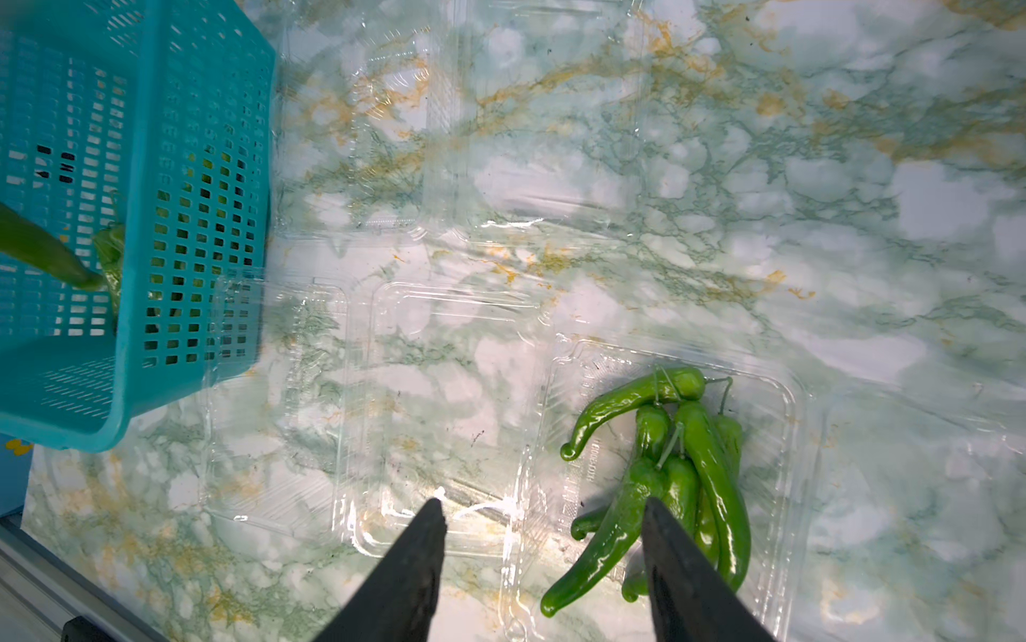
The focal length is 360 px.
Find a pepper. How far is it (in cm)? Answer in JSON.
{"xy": [657, 386], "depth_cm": 21.8}
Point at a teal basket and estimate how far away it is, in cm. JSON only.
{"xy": [151, 157], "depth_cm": 22.8}
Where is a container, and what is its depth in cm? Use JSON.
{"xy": [604, 359], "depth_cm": 24.4}
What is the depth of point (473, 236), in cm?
27.3
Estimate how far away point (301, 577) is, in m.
0.30
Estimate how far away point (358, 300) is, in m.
0.30
